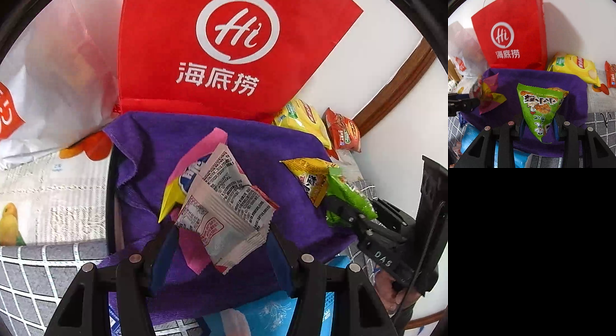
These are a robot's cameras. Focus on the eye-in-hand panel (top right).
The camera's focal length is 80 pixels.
> From the camera, how far is the green triangular snack pack at [538, 109]? A rough figure will do. Reply in plain English.
About 8 cm from the camera.
> Is the surface at [477, 74] more in the foreground than the surface at [492, 32]?
No.
> Work out how far the surface at [513, 131] is from the camera's viewpoint. A rough figure will do. Reply in plain English.
Roughly 7 cm.
> From where the camera stands, is the surface at [537, 150] or the surface at [584, 50] closer? Reply in plain English.
The surface at [537, 150] is closer.
> Distance of the surface at [561, 137] from the lens? A rough figure will do. Reply in plain English.
About 6 cm from the camera.
